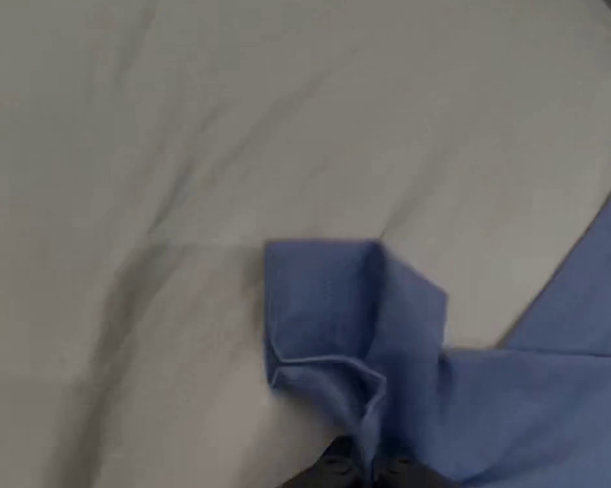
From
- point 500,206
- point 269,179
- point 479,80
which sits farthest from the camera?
point 479,80

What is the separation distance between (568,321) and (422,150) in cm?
11.0

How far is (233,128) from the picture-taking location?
14.5cm

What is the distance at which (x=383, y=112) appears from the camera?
169 mm

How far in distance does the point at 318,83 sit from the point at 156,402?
148mm

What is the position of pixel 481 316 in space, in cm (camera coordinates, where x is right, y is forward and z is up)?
(7.0, 13.5, -2.9)

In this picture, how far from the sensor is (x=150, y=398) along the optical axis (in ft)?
0.335

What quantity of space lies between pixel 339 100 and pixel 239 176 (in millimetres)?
64

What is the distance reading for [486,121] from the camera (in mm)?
189

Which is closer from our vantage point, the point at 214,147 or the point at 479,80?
the point at 214,147

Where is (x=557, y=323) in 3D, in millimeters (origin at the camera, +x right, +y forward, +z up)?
(117, 144, -36)

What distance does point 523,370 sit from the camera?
0.127 meters

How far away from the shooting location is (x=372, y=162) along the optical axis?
0.505 feet

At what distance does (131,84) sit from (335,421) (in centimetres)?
15.4

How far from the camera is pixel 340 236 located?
5.34 inches

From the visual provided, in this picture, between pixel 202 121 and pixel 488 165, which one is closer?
pixel 202 121

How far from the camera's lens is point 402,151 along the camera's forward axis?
161mm

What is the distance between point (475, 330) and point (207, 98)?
145 millimetres

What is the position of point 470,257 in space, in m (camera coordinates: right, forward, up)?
(0.069, 0.146, -0.005)

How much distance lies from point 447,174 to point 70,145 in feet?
0.529

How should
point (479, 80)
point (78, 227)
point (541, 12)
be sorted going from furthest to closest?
point (541, 12) > point (479, 80) > point (78, 227)

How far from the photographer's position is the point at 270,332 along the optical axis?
0.117m

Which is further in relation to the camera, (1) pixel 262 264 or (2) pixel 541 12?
(2) pixel 541 12
